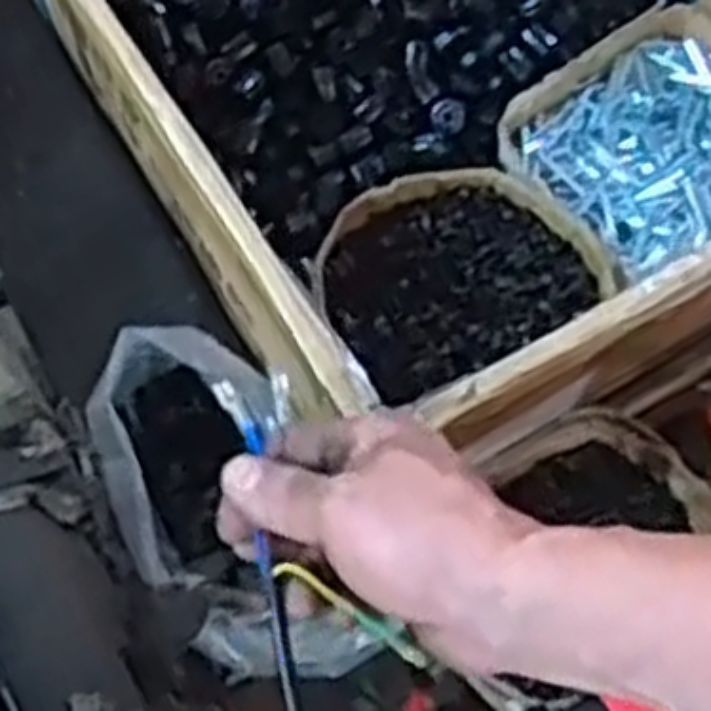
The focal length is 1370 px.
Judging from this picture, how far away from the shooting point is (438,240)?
2.626ft

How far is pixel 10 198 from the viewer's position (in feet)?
2.894

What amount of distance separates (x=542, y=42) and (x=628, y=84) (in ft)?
0.191

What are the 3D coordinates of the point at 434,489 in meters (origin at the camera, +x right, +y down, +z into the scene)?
(0.030, 0.051, 0.540)

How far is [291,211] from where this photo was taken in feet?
2.627

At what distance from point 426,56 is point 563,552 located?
42.5 cm

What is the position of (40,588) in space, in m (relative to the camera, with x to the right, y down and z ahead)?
(-0.144, 0.106, 0.630)

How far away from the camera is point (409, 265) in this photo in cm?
79.6

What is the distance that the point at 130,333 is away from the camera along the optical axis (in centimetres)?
72.0

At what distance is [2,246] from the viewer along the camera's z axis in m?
0.876

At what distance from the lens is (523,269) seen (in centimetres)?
78.8

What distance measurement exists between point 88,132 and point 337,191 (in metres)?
0.189

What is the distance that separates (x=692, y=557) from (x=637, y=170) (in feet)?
1.224

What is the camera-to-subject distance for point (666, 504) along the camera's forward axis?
798 millimetres

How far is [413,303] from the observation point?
0.790 metres

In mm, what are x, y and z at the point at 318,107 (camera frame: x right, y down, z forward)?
(-23, -154, 842)
